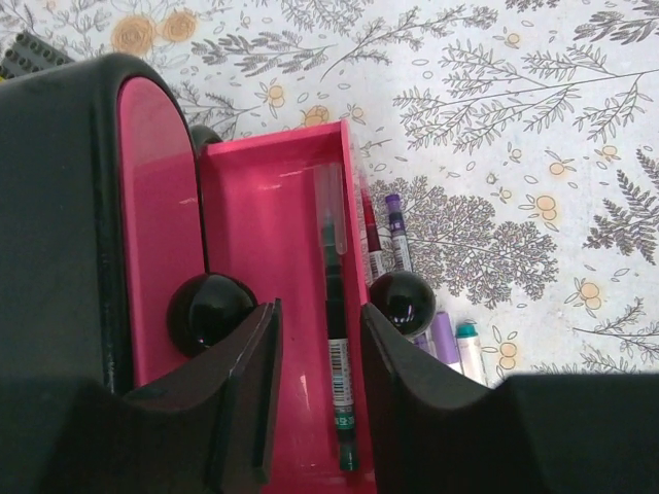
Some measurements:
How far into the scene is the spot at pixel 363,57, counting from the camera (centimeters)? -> Around 32.1 centimetres
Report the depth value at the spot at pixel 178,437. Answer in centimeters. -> Around 5.2 centimetres
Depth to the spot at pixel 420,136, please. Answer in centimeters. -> Around 30.4 centimetres
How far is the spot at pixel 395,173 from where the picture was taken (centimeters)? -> Around 30.3 centimetres
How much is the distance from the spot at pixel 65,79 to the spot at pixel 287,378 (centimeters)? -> Around 15.3 centimetres
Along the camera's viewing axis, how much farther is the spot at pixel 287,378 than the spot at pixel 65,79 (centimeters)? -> Around 7.8 centimetres
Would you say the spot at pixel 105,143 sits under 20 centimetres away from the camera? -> Yep
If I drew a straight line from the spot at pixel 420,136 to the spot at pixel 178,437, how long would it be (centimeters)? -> Around 28.3 centimetres
